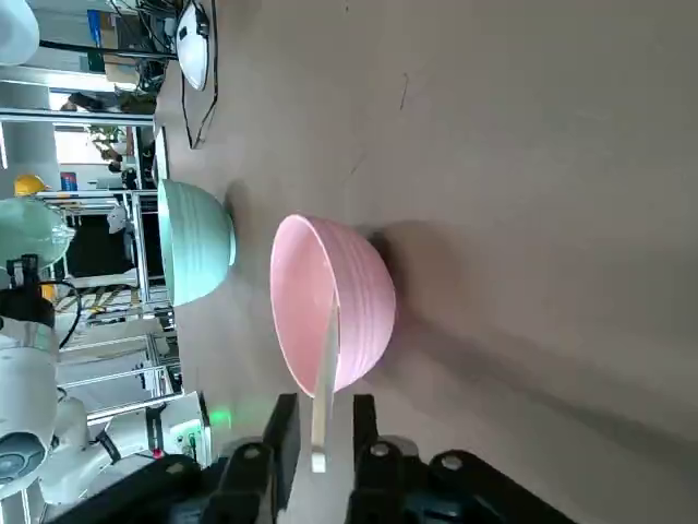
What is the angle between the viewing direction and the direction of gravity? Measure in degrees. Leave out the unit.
62
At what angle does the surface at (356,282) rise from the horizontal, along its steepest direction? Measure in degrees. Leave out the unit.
70
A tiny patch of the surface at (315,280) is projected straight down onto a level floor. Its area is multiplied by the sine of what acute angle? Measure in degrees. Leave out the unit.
37
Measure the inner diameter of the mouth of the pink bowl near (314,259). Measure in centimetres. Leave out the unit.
11
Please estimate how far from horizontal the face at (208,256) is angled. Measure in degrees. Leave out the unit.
61
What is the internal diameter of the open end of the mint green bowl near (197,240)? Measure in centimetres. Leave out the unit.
19
